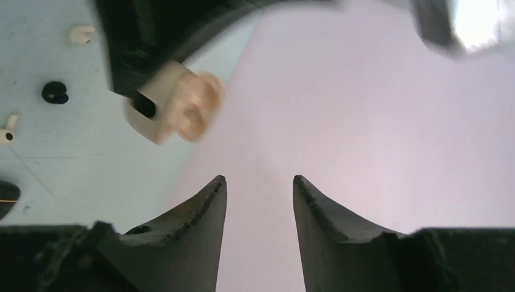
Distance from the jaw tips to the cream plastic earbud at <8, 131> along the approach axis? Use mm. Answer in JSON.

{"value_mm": 89}

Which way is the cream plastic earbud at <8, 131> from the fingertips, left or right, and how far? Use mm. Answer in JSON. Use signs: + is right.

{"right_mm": -242}

